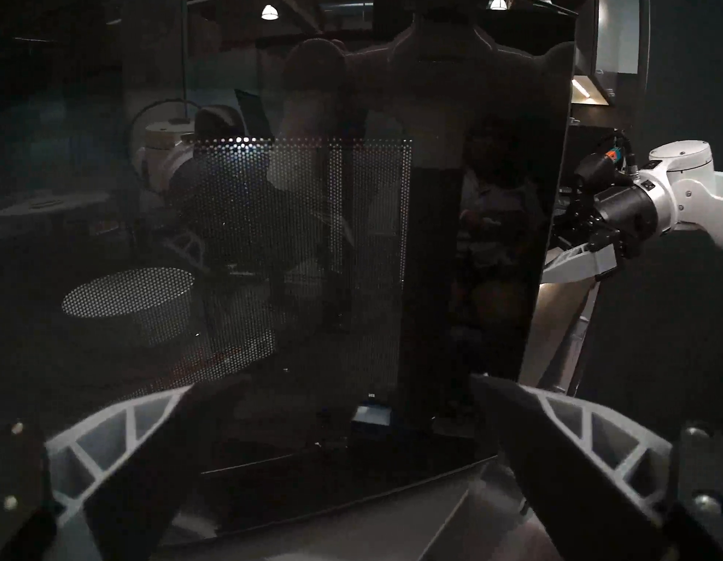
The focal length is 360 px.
### camera to pixel x=243, y=19 distance pls
(Unit: inches) A rough figure will do.
Relative to the camera, pixel x=243, y=19 sits at a depth of 4 inches.

### Is pixel x=427, y=102 less than 4.1 inches away from where the picture was taken? (Y/N)
N

### i need the depth for pixel x=85, y=474
(Unit: inches) A rough figure will do.
The z-distance from the camera to pixel x=85, y=474 is 2 inches.

